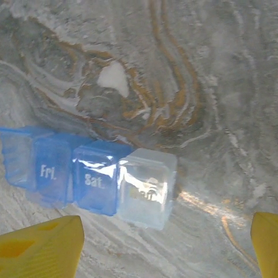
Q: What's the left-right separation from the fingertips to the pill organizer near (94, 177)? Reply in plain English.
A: The TCP must translate sideways to align with the pill organizer near (94, 177), by 4.0 cm to the left.
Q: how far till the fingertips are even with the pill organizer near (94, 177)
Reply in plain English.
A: Along where the gripper points, the separation between its tips and the pill organizer near (94, 177) is 3.6 cm.
